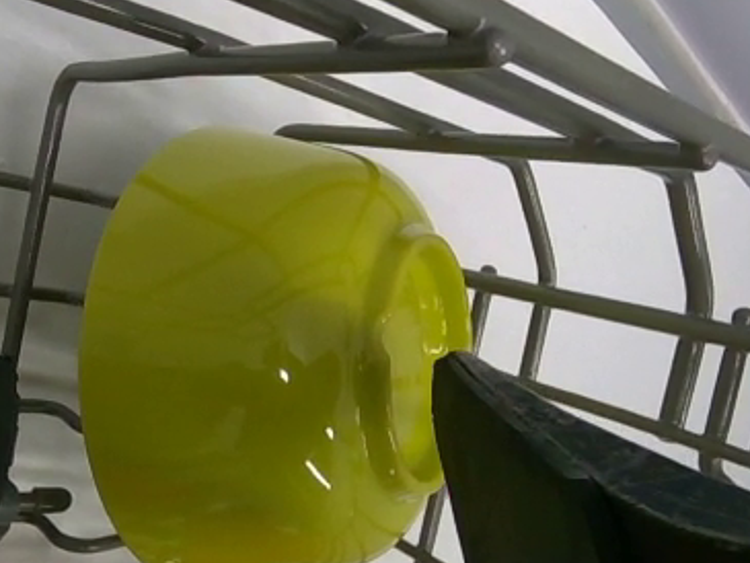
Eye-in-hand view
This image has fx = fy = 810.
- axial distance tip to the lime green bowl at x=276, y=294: 1.4 centimetres
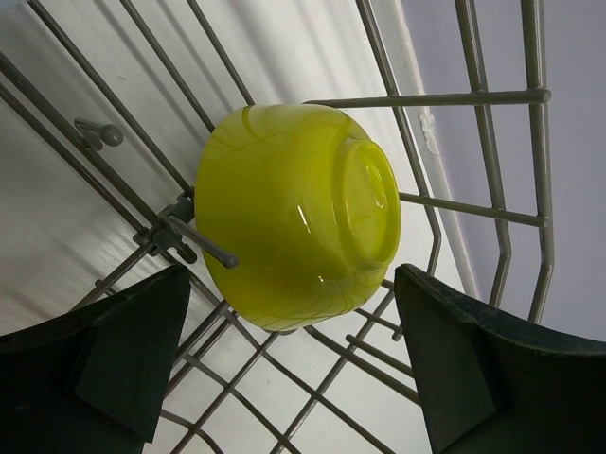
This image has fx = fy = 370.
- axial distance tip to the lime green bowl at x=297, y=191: 1.6 centimetres
